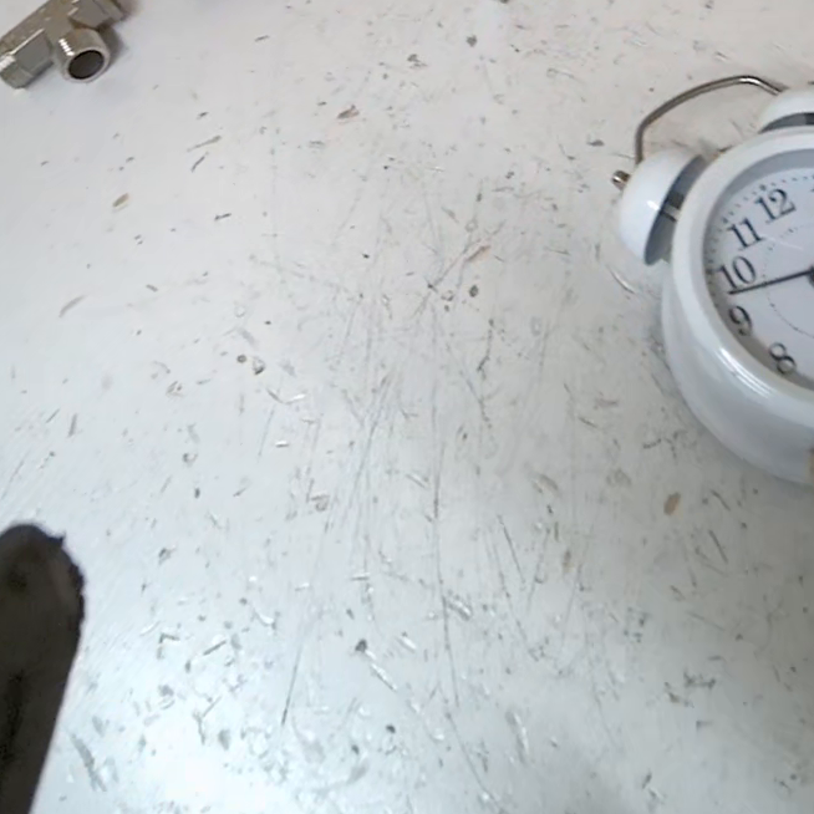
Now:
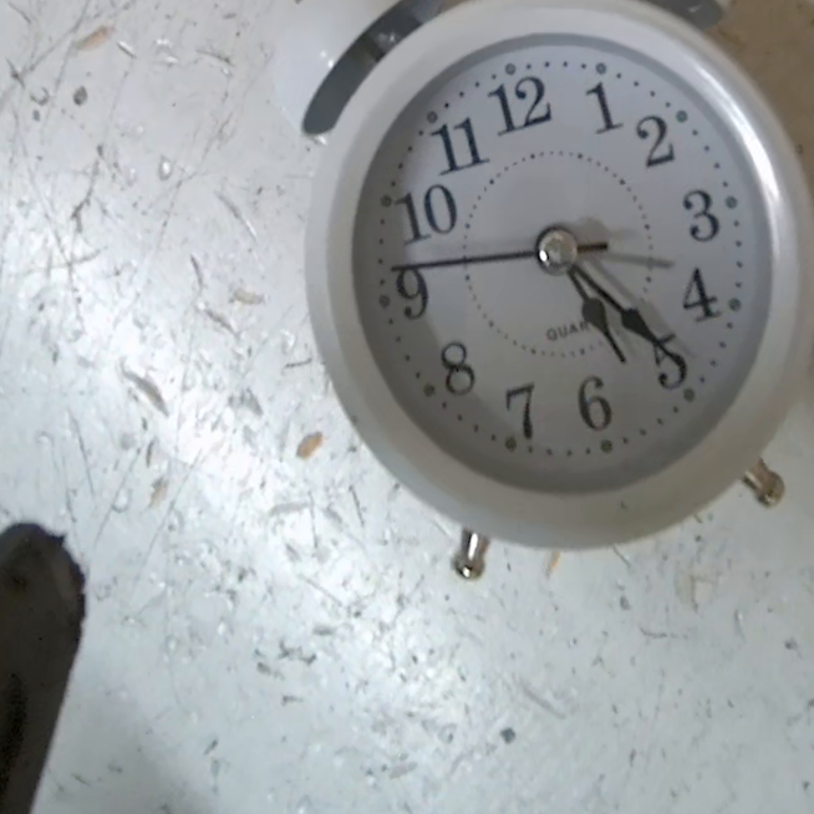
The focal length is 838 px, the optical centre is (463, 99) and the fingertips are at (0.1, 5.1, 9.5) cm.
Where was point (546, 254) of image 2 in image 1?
out of view
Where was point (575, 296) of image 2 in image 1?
out of view
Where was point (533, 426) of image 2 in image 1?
out of view
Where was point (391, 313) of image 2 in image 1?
[732, 333]
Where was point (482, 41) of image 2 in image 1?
[744, 165]
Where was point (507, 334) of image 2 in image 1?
[807, 332]
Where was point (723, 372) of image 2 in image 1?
out of view
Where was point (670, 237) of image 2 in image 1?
out of view
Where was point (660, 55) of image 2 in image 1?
out of view
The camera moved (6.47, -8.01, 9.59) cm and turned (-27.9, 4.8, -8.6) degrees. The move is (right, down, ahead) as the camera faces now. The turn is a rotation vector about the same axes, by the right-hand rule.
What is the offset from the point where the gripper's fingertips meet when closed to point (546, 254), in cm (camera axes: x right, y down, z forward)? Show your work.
In image 1: out of view, so can't triangulate
Depth by eye ≈ 13.7 cm
Right of the camera = (x - centre x) · depth / focal length = (546 - 463) · 13.7 / 838 = 1.4 cm
Down from the camera = (y - centre y) · depth / focal length = (254 - 99) · 13.7 / 838 = 2.5 cm
From the fingertips = (right, down, depth) - fingertips = (1.4, 2.5, 13.7) - (0.1, 5.1, 9.5) = (1.3, -2.6, 4.2) cm
Would closing now pinch that exact spot? no
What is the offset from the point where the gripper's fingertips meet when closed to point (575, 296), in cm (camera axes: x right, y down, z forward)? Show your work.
In image 1: out of view, so can't triangulate
Depth by eye ≈ 13.8 cm
Right of the camera ≈ 1.8 cm
Down from the camera ≈ 3.0 cm
From the fingertips = (right, down, depth) - fingertips = (1.8, 3.0, 13.8) - (0.1, 5.1, 9.5) = (1.7, -2.1, 4.3) cm
Would closing now pinch that exact spot? no
